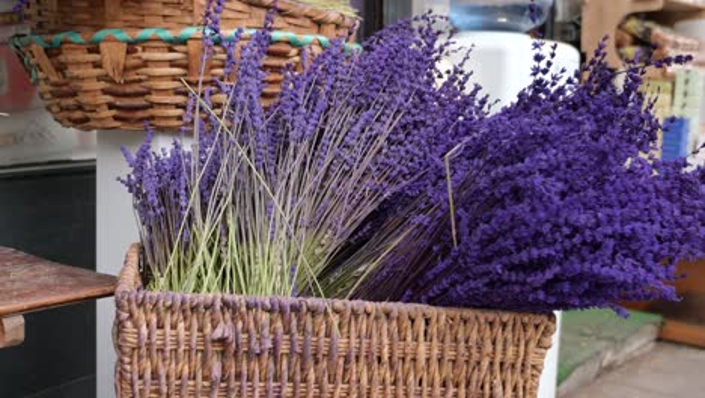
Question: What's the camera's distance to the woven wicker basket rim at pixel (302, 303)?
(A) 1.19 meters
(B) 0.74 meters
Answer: (A)

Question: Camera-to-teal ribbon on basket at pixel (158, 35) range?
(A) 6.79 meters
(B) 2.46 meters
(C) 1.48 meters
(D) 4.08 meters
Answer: (C)

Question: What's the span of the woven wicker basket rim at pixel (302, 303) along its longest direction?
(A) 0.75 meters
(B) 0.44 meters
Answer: (B)

